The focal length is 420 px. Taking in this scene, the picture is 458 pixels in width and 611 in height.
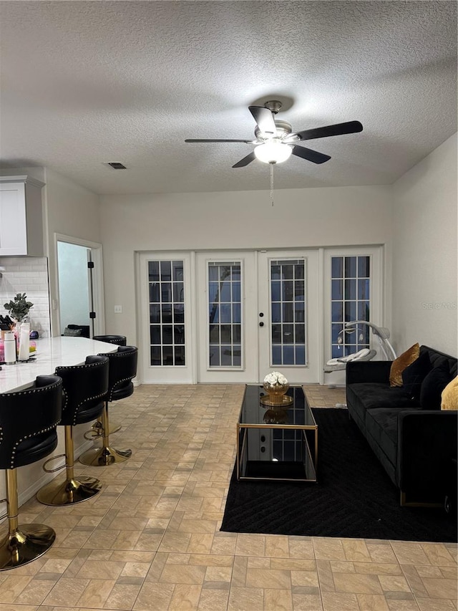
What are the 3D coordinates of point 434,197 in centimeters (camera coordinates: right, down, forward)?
(218, -114, 439)

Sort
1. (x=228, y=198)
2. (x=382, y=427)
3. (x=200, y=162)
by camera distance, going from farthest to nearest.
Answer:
(x=228, y=198), (x=200, y=162), (x=382, y=427)

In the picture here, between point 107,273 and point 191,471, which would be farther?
point 107,273

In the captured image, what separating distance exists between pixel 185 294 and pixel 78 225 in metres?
1.84

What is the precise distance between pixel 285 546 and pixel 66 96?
338cm

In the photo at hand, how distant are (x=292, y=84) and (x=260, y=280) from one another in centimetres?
369

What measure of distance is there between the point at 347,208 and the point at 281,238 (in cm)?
104

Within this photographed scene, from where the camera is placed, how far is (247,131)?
3795mm

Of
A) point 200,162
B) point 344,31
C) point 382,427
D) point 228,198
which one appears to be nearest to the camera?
point 344,31

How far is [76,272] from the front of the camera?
679 cm

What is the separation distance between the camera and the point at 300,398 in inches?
158

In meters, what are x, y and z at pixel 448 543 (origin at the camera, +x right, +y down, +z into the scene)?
(1.31, 1.42, 2.49)

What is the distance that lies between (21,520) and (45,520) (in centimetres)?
16

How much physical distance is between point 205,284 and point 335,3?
464 cm

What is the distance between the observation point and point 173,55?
253cm

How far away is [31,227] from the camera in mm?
4699

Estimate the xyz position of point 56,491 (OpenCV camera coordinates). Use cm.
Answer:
(-129, 138, 310)

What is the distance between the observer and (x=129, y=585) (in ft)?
7.11

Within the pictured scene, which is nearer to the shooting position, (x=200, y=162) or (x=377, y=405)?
(x=377, y=405)

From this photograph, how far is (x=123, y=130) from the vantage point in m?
3.74

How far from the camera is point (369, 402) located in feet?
12.8

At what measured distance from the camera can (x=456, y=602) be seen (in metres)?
2.02

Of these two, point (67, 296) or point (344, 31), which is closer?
point (344, 31)
